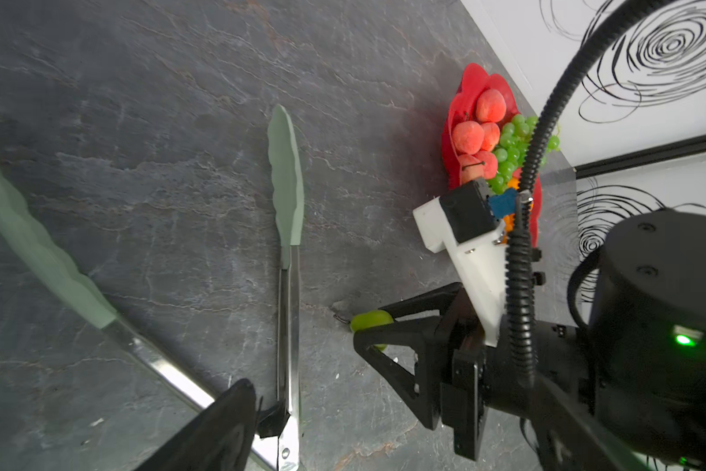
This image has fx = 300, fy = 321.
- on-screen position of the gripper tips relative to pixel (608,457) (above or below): Above.
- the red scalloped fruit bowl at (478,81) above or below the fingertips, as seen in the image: Above.
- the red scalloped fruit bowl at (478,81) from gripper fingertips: 39.7 cm.
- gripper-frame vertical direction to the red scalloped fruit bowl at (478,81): Up.
